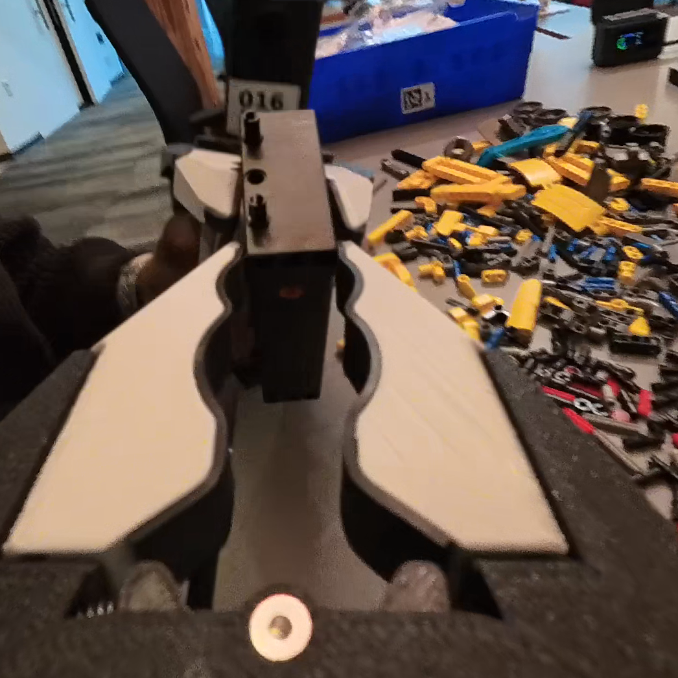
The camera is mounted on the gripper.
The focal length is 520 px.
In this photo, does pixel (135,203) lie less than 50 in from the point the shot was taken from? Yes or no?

No.

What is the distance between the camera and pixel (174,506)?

68 mm.

